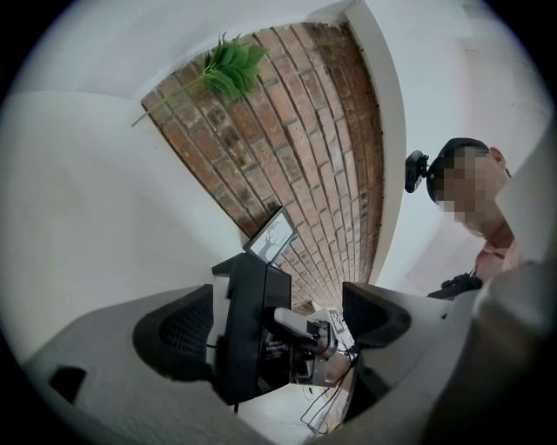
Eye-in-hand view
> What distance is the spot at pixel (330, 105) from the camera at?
Maybe 318mm.
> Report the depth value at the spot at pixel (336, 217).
Estimated at 600mm.
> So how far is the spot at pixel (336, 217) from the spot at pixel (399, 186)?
The distance is about 322mm.
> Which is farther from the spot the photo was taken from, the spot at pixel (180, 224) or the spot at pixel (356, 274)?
Looks like the spot at pixel (356, 274).
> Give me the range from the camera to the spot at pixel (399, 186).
Roughly 442mm.
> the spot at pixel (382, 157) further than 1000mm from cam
No
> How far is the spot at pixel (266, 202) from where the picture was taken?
Around 448mm.
